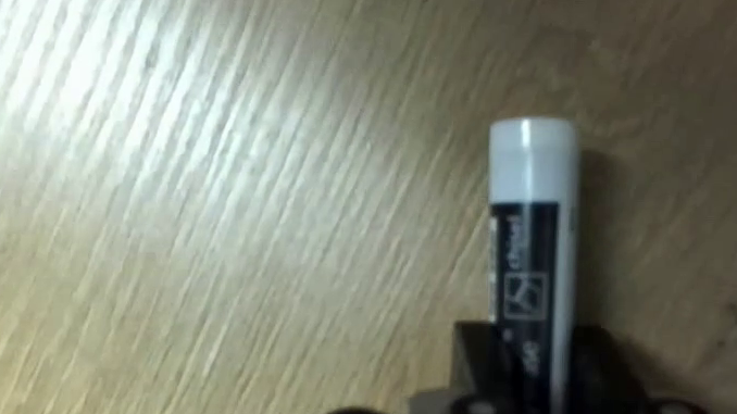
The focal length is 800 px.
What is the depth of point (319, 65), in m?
0.19
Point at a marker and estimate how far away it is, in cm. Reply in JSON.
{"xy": [533, 157], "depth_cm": 15.9}
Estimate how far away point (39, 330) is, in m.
0.21
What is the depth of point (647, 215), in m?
0.19
